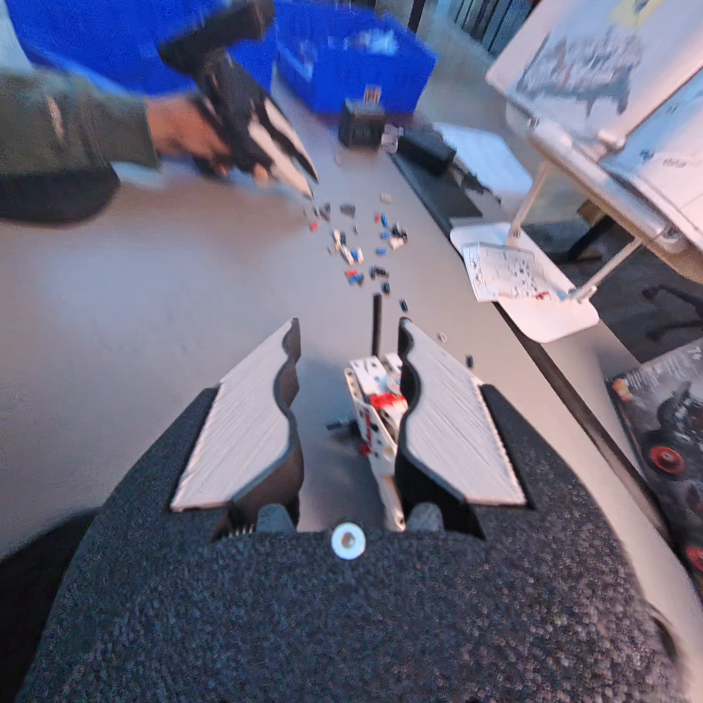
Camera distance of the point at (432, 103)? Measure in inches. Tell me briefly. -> The point at (432, 103) appears at a camera distance of 105.3 in.
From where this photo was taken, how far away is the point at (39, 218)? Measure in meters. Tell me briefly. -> Along the camera's viewing axis, the point at (39, 218) is 0.313 m out.
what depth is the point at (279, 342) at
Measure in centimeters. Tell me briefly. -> The range from the camera to the point at (279, 342) is 11.4 cm.
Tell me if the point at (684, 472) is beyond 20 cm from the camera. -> Yes
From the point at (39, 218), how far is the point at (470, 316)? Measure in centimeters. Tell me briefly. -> The distance of the point at (39, 218) from the point at (470, 316) is about 50.4 cm.
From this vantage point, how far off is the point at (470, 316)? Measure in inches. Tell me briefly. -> The distance from the camera to the point at (470, 316) is 15.5 in.
